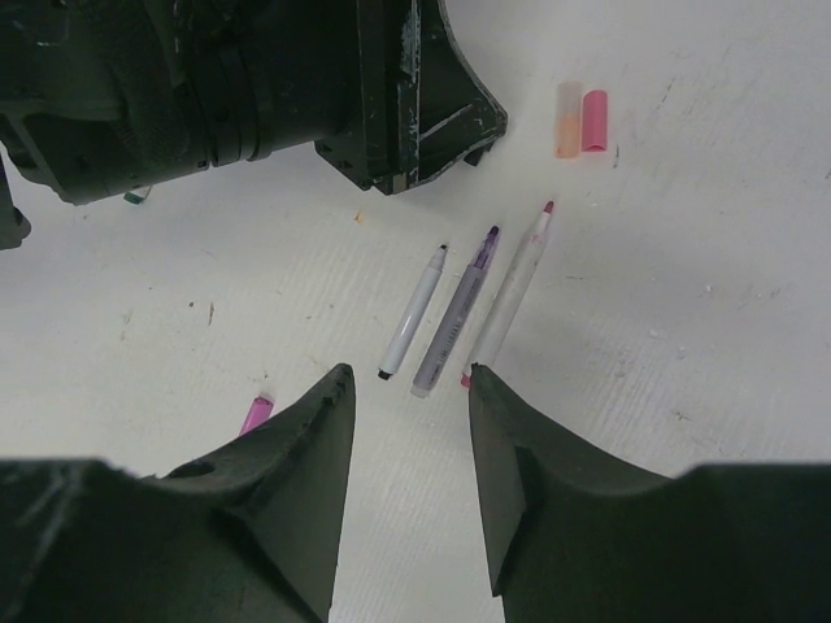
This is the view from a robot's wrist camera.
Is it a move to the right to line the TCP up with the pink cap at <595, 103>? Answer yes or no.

Yes

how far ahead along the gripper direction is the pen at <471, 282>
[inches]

4.4 in

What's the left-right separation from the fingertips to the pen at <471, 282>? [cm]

3.1 cm right

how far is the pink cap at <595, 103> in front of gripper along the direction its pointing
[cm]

17.4 cm

